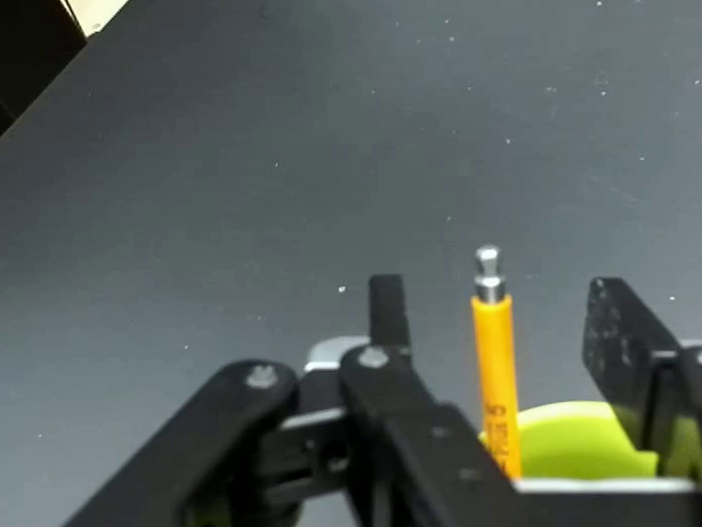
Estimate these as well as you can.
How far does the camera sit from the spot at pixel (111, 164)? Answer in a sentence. It's about 360 mm away.
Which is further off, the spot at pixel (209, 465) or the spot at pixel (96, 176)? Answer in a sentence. The spot at pixel (96, 176) is further away.
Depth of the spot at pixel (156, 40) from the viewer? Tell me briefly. Approximately 397 mm.
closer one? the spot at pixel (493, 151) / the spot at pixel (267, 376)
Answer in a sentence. It's the spot at pixel (267, 376).
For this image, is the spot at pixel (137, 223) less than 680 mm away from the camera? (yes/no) yes
